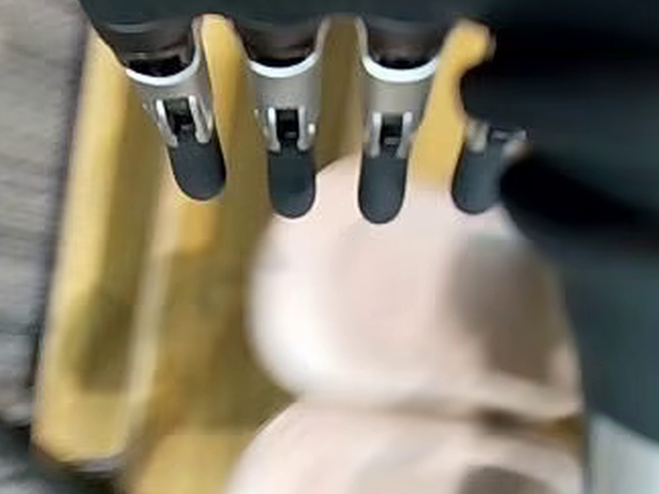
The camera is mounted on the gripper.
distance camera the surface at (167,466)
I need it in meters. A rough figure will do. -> Somewhere near 0.41 meters.
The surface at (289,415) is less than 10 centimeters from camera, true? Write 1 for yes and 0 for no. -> 0
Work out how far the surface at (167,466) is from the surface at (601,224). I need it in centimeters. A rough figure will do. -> About 39 centimeters.
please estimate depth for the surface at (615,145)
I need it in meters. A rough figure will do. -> 0.07 meters or so.
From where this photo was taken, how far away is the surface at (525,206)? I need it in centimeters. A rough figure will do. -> 8 centimeters.
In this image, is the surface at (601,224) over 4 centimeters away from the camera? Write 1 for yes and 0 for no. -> 1
